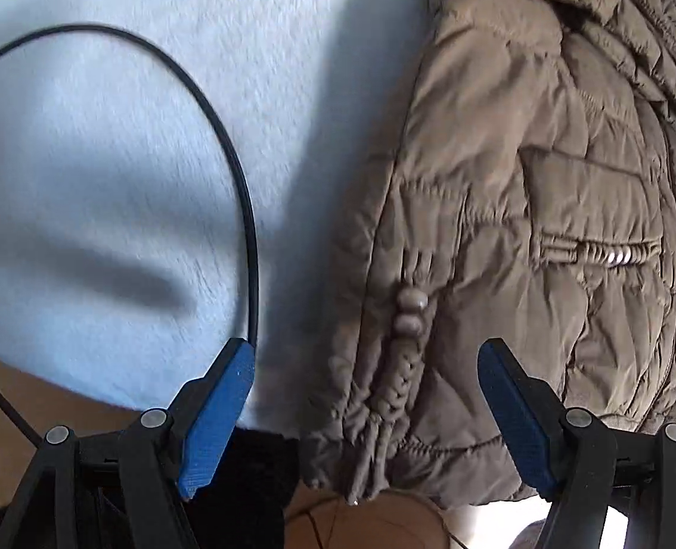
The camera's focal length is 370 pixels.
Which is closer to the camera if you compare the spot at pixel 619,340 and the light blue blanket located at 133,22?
the light blue blanket located at 133,22
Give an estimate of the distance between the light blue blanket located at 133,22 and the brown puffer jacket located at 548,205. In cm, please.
22.1 cm
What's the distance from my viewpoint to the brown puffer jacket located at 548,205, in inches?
5.5 in
